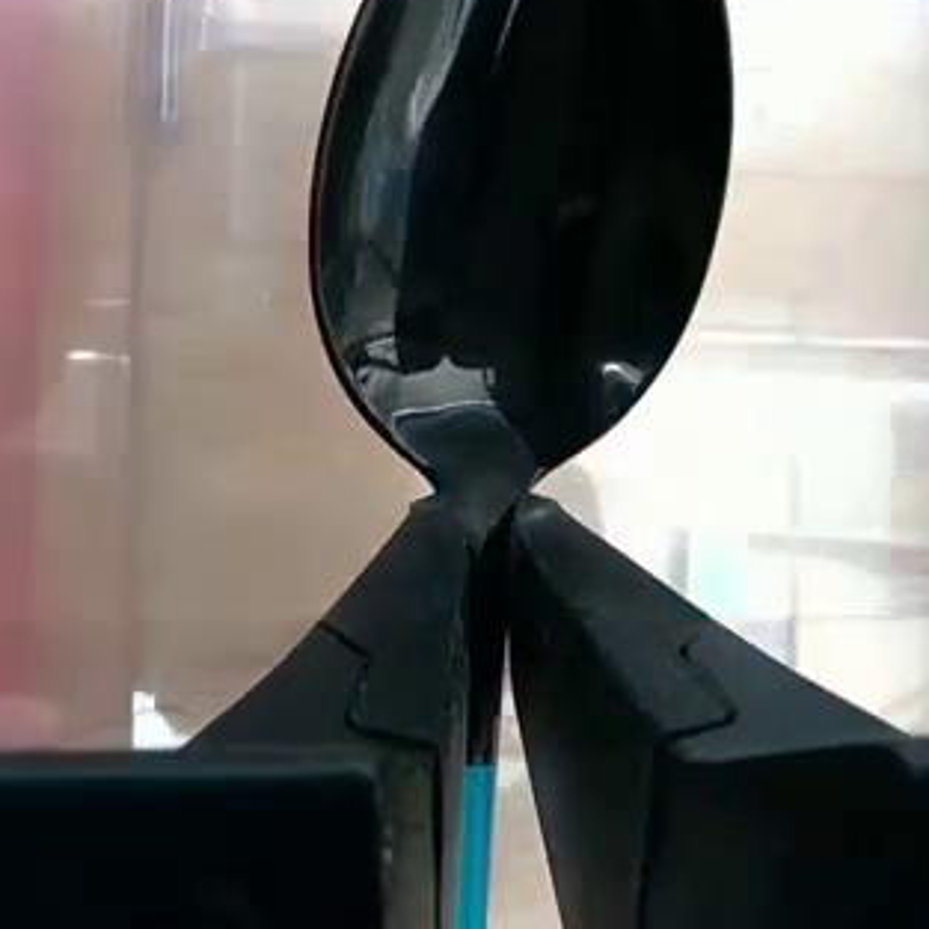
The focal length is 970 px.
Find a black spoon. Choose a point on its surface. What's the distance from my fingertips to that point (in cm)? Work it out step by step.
Where the fingertips would meet: at (502, 563), depth ≈ 10.9 cm
Black spoon: at (523, 146), depth ≈ 9.9 cm
Ahead = object depth − fingertip depth = 9.9 − 10.9 = -1.0 cm
Right of the fingertips ≈ 0.1 cm
Down from the fingertips ≈ -4.4 cm
Total distance = √(ahead² + right² + down²) = √((-1.0)² + 0.1² + (-4.4)²) = 4.5 cm
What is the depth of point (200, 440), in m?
0.142
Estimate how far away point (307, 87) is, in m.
0.146
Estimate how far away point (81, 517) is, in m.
0.138
